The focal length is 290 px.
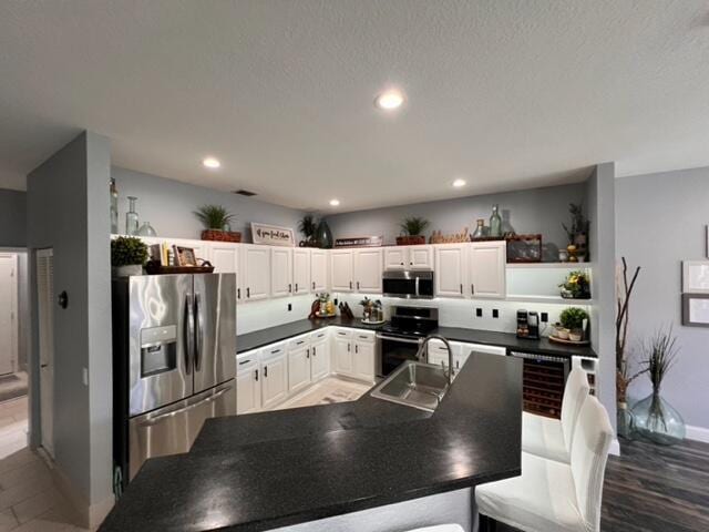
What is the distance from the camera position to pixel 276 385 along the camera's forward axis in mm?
3648

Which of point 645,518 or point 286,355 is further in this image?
point 286,355

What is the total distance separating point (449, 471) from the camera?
0.91m

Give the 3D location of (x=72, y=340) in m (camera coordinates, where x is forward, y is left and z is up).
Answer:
(2.20, 2.11, -0.56)

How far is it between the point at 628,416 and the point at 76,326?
5.14m

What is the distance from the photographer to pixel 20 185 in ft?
10.6

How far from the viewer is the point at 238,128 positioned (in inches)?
78.6

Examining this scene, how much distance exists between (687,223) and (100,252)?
531 cm

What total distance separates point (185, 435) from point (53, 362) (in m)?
1.31

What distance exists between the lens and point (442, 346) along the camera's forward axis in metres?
3.77

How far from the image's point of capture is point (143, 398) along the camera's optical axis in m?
2.16

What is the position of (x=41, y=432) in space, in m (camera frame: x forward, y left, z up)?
(2.97, 3.16, -1.68)

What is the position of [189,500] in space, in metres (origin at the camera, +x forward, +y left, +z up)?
(0.75, 0.42, -0.60)

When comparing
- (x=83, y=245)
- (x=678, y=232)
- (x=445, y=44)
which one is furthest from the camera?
(x=678, y=232)

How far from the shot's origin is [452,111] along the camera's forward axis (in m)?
1.79

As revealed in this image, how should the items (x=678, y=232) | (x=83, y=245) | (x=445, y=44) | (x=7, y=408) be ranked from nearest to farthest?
(x=445, y=44) → (x=83, y=245) → (x=678, y=232) → (x=7, y=408)

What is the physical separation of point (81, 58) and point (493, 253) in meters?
3.87

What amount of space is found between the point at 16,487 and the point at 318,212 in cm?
449

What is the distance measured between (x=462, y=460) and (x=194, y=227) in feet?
11.5

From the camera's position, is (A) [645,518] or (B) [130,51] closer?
(B) [130,51]

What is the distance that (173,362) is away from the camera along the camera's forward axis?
2.36 metres

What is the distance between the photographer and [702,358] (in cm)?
300

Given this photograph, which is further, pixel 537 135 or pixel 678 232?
pixel 678 232
